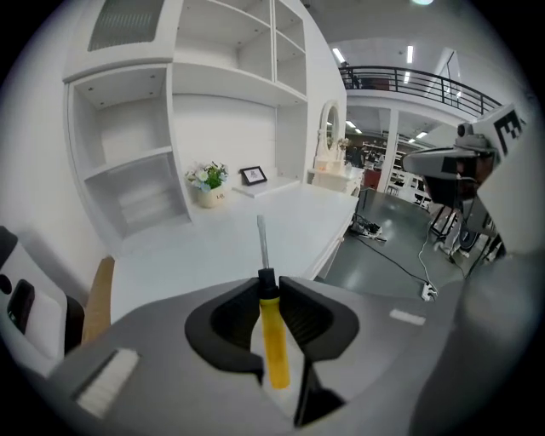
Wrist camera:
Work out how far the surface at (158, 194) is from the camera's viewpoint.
0.45 m

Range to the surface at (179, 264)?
0.25 m

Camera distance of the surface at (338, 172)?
1.25 m

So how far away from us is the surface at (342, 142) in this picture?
1.50 m

